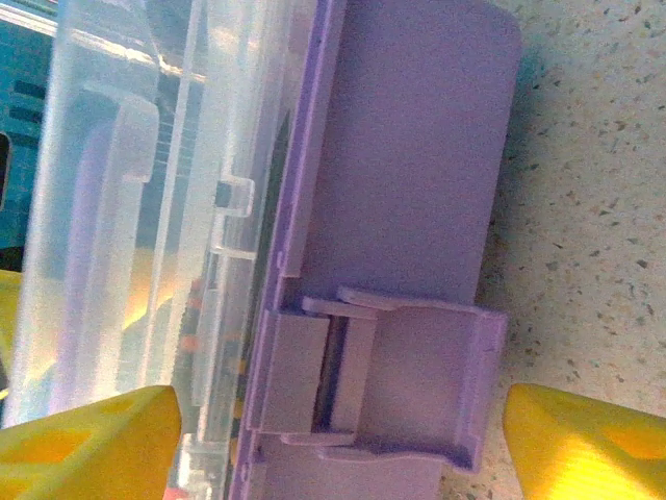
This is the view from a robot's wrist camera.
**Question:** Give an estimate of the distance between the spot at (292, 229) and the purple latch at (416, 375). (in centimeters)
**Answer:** My estimate is 5.0 centimeters.

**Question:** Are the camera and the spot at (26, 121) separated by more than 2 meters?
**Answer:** No.

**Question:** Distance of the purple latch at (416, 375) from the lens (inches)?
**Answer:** It's 4.1 inches away.

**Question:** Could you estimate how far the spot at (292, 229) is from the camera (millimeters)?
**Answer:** 92 millimeters.

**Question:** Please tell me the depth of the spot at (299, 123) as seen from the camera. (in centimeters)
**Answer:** About 9.7 centimeters from the camera.

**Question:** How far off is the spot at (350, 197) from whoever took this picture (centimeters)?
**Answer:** 9.9 centimeters or so.

